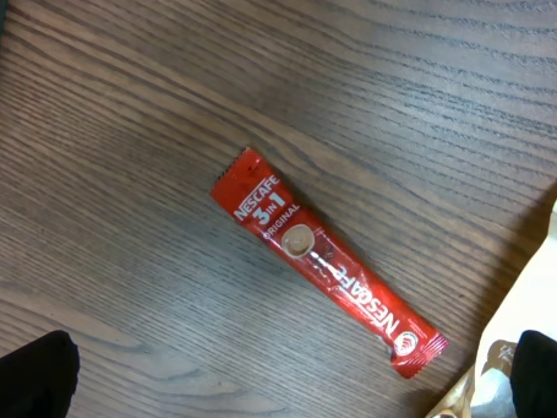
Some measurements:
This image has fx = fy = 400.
Check the photo: how much farther is pixel column 153, row 189 than pixel column 538, row 383, in metres? Answer in JSON.
Answer:
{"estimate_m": 0.144}
Check the photo: how much farther is pixel column 408, row 148 than pixel column 64, row 351, in metres? Answer in JSON.
Answer:
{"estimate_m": 0.115}
How far into the scene is pixel column 196, row 259, counting from the camera, in metres? Answer in JSON.
Answer:
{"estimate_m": 0.232}
Give the 3D distance separating pixel column 43, row 98 and pixel column 184, row 164. I need it in metres. Answer in JSON.
Answer:
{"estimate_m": 0.084}
In this photo, does pixel column 184, row 164 lie less than 0.4 m from the point the shot was taken from? Answer in JSON.
Answer:
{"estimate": true}
What's the camera depth reading for pixel column 43, row 98, in metres? Answer in JSON.
Answer:
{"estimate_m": 0.217}
